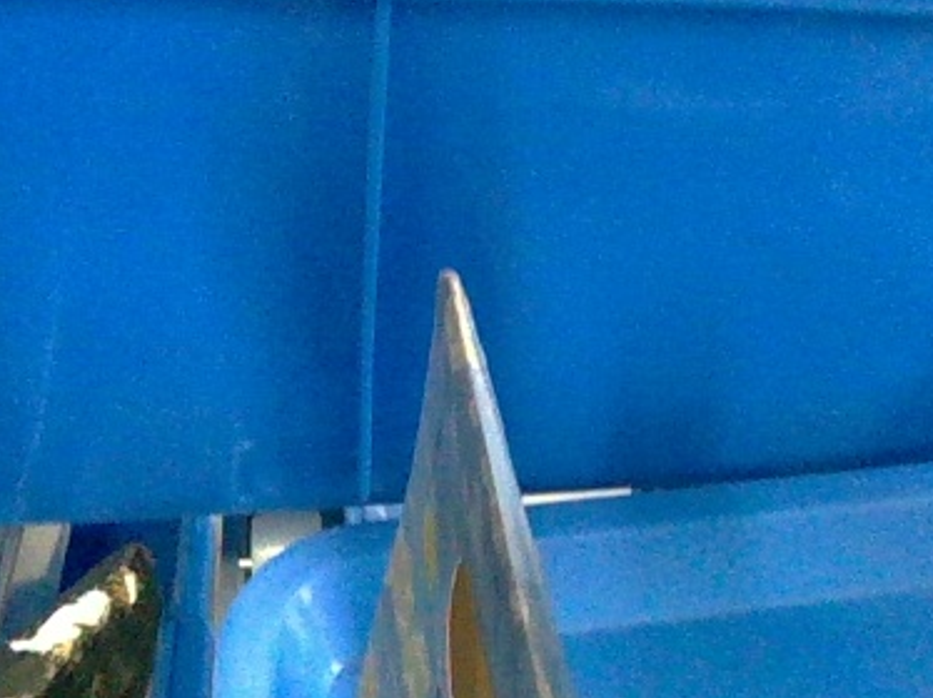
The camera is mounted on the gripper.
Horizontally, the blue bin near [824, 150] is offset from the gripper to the right.
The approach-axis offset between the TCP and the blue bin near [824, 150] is 14.5 centimeters.
